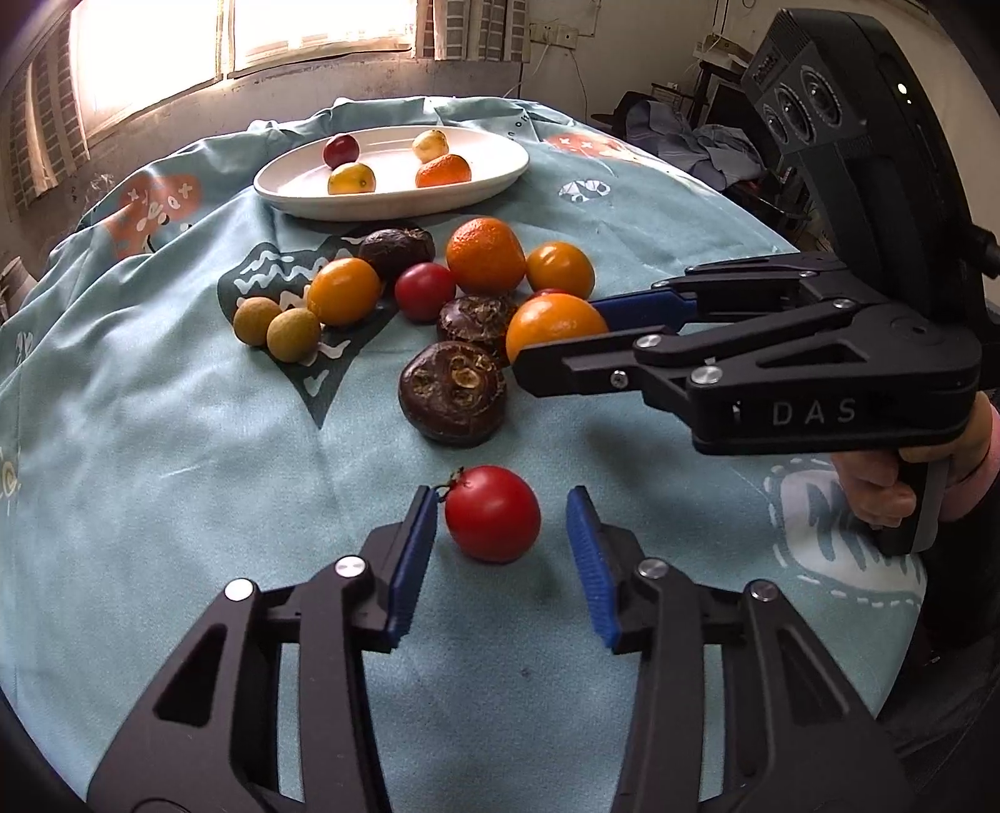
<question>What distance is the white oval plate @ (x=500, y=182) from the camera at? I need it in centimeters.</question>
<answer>25.6 cm</answer>
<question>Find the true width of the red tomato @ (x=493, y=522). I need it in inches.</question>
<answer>1.2 in</answer>
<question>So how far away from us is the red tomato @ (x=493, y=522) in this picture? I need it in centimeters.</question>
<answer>10.9 cm</answer>
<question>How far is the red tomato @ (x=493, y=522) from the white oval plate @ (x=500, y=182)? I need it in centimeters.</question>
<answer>24.6 cm</answer>
